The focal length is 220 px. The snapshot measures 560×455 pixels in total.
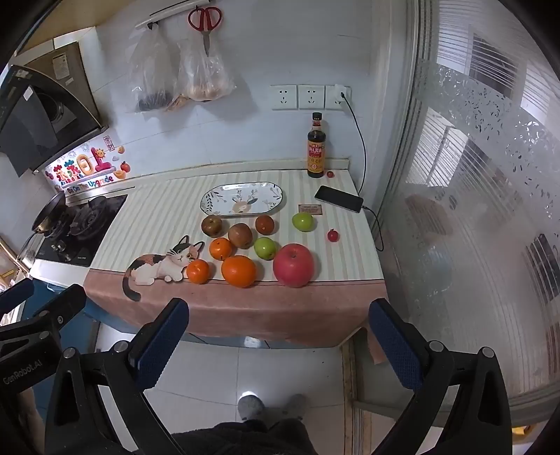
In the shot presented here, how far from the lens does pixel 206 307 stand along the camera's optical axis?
49.5cm

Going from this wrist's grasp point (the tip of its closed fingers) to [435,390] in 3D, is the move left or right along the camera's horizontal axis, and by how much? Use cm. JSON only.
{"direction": "right", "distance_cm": 4.9}

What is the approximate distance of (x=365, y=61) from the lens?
0.475 meters

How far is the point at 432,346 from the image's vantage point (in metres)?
0.065

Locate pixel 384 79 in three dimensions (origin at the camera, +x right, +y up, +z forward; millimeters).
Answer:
(281, 430, 425)

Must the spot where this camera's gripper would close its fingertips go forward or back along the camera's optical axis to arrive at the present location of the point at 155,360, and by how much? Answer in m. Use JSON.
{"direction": "back", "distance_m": 0.060}

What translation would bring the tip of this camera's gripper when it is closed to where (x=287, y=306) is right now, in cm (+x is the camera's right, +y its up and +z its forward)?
(1.6, -12.1, 36.0)

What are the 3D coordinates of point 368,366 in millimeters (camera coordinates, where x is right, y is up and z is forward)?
(398, -580, 804)

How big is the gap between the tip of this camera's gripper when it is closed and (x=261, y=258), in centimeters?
43.1

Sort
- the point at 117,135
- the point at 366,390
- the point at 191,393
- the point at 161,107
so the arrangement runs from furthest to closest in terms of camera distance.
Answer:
the point at 191,393
the point at 366,390
the point at 117,135
the point at 161,107

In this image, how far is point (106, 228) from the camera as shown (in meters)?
0.697

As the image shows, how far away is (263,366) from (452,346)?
0.988 metres

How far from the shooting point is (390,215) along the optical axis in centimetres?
69.3

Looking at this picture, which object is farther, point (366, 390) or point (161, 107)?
point (366, 390)

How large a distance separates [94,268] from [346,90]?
1066 millimetres

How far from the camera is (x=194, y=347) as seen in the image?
111.2 cm

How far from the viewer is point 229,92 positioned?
1.704 feet

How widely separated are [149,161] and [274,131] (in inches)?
21.67

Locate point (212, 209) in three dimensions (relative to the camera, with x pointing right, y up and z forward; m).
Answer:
(-0.222, 0.093, 0.693)

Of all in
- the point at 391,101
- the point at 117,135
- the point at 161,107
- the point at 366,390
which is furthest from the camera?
the point at 366,390

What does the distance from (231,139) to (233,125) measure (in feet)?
0.186

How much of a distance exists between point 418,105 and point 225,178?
2.364 feet

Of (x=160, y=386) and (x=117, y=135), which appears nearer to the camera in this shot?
(x=117, y=135)

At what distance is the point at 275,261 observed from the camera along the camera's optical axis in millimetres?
508

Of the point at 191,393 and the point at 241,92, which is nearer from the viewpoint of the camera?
the point at 241,92

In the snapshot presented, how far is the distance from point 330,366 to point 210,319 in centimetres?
82.7

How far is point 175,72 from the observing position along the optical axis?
469 mm
